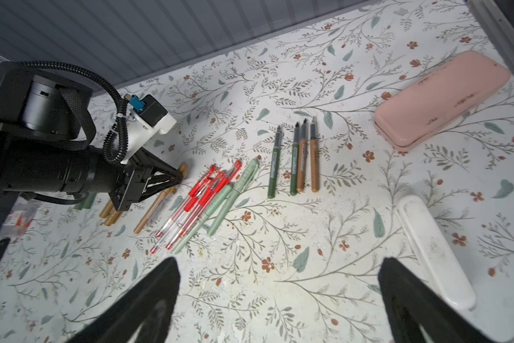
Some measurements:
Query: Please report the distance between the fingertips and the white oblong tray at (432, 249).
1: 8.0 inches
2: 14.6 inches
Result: 1: 8.0 inches
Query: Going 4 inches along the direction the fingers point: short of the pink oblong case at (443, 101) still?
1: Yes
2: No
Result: 1: Yes
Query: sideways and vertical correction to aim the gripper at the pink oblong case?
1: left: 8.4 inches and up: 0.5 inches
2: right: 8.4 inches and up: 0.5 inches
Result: 2: right: 8.4 inches and up: 0.5 inches
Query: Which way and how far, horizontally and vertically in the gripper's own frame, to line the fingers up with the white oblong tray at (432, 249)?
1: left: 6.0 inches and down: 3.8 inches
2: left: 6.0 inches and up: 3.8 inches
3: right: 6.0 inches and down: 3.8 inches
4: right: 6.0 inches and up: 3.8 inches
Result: 3: right: 6.0 inches and down: 3.8 inches
